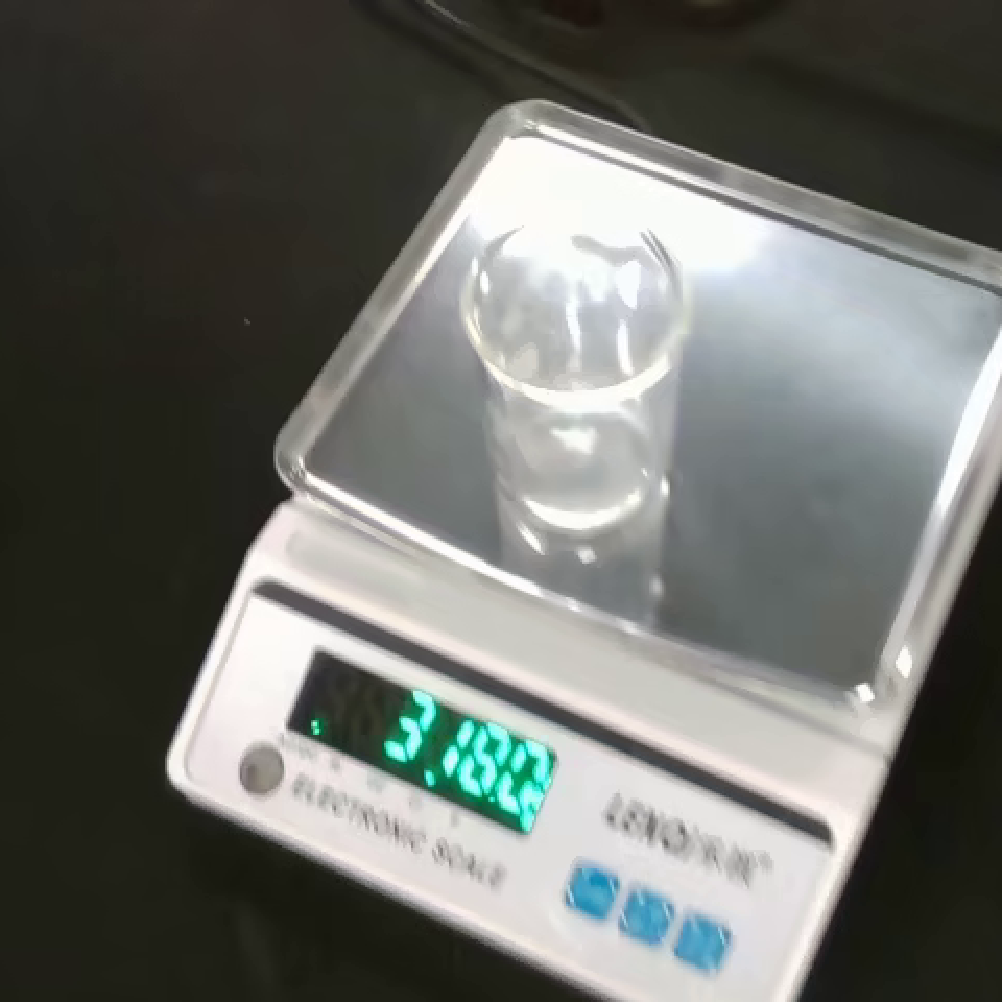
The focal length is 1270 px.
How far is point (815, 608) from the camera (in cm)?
34.9
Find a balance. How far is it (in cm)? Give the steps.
Pixel: (646, 458)
Opposite edges: (459, 928), (749, 174)
Apparent size = √((749 - 459)² + (928 - 174)²) = 808 px
Real size ≈ 24.6 cm
Depth = focal length · real size / apparent size = 1270 · 24.6 / 808 = 38.7 cm
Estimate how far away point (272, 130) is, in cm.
50.9
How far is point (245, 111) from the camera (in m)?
0.513
